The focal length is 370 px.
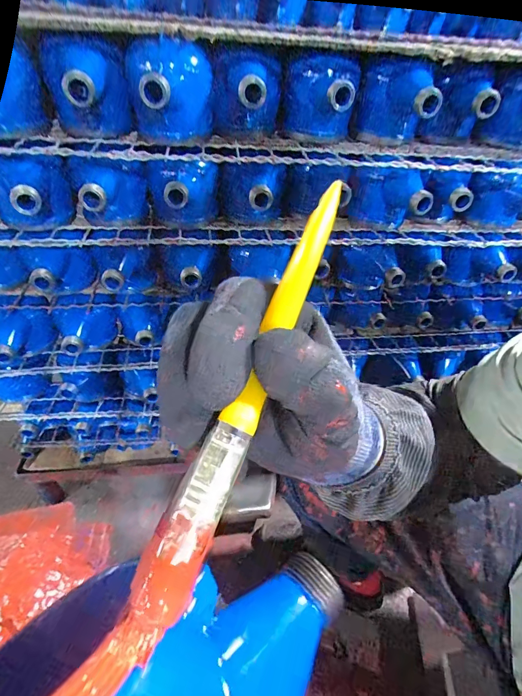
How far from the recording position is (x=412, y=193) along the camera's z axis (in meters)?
0.43

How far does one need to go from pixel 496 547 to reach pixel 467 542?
0.03m

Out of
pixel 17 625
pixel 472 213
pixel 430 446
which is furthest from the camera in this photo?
pixel 472 213

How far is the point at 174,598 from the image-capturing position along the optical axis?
106 mm

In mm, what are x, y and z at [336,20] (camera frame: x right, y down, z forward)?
(108, -469, 532)

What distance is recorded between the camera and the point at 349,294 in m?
0.58

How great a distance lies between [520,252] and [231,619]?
1.961ft

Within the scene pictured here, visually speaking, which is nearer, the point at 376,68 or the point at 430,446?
the point at 430,446

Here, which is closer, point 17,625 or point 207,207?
point 17,625

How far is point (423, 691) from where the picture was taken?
57.0 cm

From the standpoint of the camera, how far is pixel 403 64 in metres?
0.36

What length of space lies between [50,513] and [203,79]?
0.53 m

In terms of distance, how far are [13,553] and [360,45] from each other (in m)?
0.62

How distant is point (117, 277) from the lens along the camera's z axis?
43.7 centimetres

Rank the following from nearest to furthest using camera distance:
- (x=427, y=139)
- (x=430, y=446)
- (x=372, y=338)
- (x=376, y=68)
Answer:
(x=430, y=446), (x=376, y=68), (x=427, y=139), (x=372, y=338)

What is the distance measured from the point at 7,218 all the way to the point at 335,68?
15.23 inches

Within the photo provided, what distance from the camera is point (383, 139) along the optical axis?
431 millimetres

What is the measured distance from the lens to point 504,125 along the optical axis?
441 mm

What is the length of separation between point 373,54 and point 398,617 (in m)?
0.81

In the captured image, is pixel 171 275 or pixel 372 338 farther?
pixel 372 338

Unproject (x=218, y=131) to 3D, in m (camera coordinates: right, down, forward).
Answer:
(-0.045, -0.231, 0.396)

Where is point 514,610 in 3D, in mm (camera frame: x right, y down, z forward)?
(237, 245, 347)

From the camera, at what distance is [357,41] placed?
0.34 m
